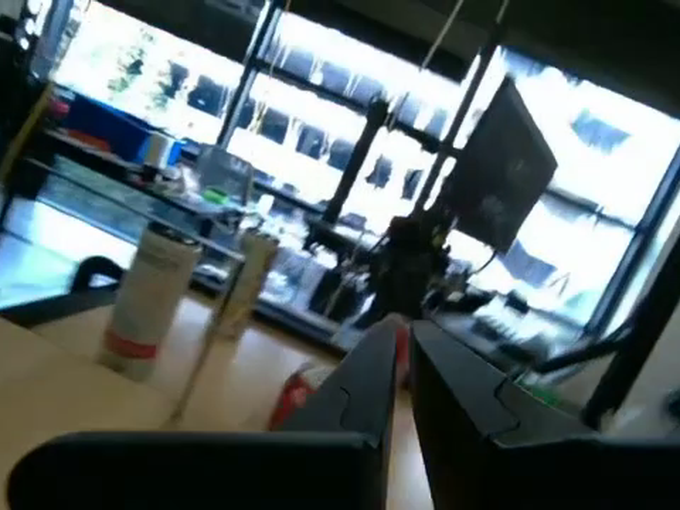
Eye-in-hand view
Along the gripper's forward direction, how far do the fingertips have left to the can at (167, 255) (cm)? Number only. 30.2
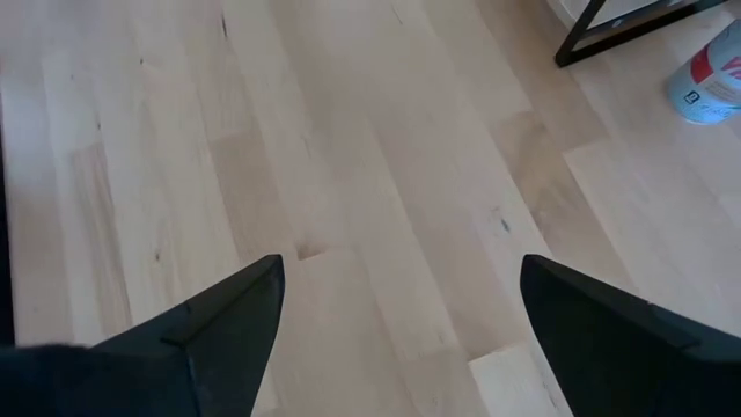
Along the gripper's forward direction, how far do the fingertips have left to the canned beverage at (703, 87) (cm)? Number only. 21.0
